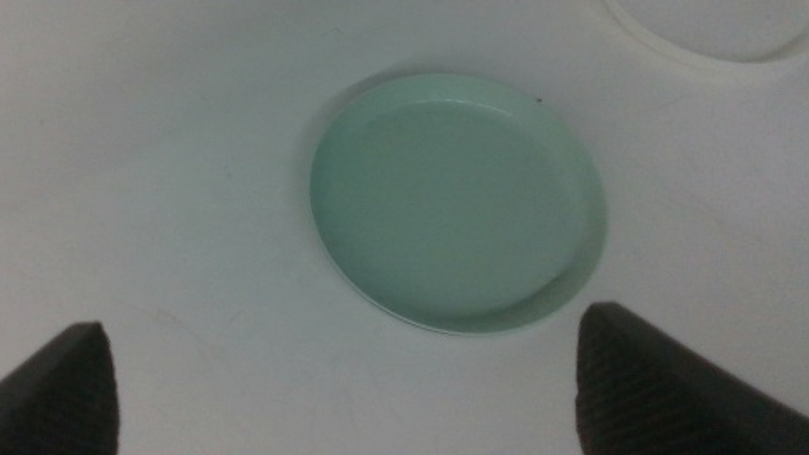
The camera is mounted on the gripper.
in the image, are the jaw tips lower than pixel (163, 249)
Yes.

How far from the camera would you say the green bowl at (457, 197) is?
Maybe 49.3 centimeters.

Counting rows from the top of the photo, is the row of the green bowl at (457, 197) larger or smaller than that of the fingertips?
The row number is smaller for the green bowl at (457, 197).

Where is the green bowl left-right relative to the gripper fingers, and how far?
That's 8.0 centimeters right.

